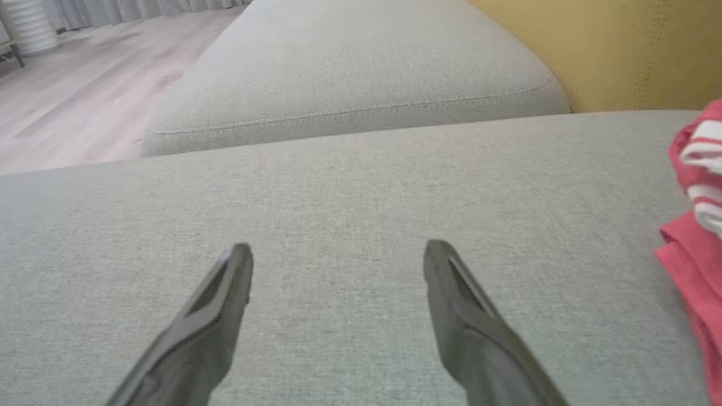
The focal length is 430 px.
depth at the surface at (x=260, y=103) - 52.9 centimetres
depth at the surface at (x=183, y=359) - 7.2 centimetres
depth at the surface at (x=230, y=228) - 24.7 centimetres
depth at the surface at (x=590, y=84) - 54.1 centimetres
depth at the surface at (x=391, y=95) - 51.9 centimetres
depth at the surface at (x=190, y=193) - 29.1 centimetres
